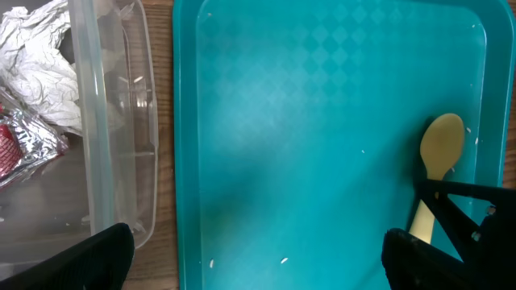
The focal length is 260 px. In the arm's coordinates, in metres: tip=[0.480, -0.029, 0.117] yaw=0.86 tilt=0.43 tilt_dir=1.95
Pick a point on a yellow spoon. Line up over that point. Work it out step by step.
Yellow spoon: pixel (443, 137)
Where the gripper would land: (226, 176)
Gap right in the image ≈ 0.198 m
Gap up in the image ≈ 0.032 m
Image right, in the arm's axes = (cos(yaw), sin(yaw)) = (cos(0.86), sin(0.86)) = (0.652, 0.758)
Image up, in the arm's axes = (-sin(yaw), cos(yaw)) = (-0.758, 0.652)
Move = gap right * image right + gap up * image up = 0.198 * (0.652, 0.758) + 0.032 * (-0.758, 0.652) = (0.105, 0.171) m
Target = tip + move = (0.480, -0.029) + (0.105, 0.171) = (0.585, 0.142) m
Distance to move = sqrt(0.105^2 + 0.171^2) = 0.201 m
Lined up already (within 0.02 m)? 0.201 >= 0.02, so no
